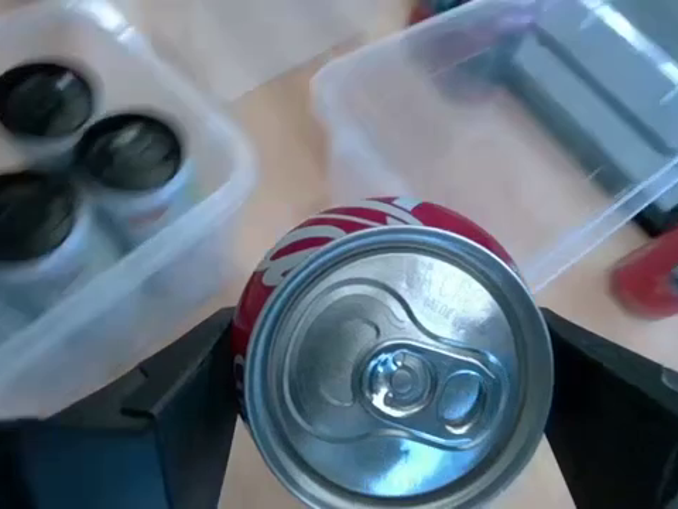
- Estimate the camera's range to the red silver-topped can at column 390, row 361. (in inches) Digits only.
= 3
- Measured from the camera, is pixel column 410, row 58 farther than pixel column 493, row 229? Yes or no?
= no
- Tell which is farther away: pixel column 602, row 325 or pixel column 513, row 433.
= pixel column 602, row 325
